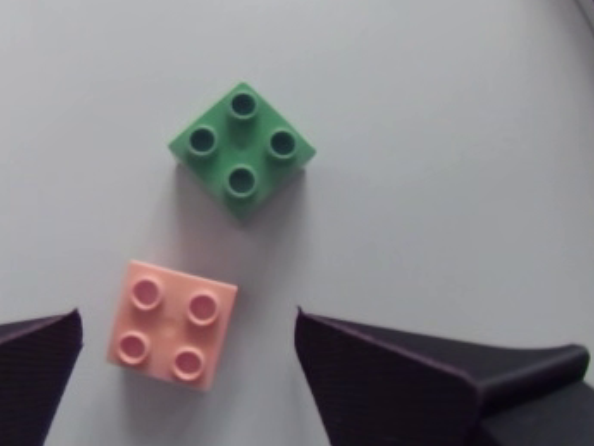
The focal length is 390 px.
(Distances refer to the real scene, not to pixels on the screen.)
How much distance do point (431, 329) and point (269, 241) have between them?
67 mm

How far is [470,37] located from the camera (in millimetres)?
153

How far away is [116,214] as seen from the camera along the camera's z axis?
12.0cm

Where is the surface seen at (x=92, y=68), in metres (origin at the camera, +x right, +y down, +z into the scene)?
(-0.074, -0.060, 0.124)

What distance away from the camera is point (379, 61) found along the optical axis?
14.3 cm

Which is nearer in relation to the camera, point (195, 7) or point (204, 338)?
point (204, 338)

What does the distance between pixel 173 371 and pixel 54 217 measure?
69mm

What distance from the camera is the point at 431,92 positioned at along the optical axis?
0.145 metres

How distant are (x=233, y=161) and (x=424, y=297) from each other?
0.082 metres

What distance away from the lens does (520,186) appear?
147mm

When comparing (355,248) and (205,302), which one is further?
(355,248)

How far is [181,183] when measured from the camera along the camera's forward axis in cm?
12.4

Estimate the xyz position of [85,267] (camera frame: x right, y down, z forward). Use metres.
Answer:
(-0.070, 0.015, 0.116)

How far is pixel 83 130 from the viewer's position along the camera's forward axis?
12.1 cm

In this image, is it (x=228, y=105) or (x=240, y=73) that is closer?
(x=228, y=105)

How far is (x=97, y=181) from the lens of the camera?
120 millimetres

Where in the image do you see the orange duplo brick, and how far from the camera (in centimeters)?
(174, 326), 9.9 centimeters

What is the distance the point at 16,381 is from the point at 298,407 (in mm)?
90
